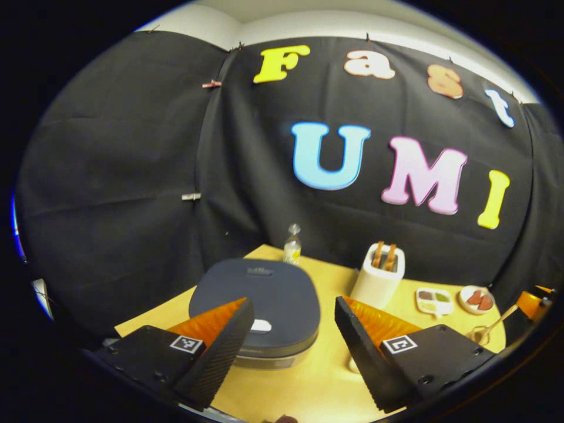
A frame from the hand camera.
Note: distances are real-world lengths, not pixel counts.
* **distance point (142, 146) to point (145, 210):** 327 millimetres
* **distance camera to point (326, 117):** 691 millimetres
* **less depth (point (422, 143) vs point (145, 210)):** point (422, 143)
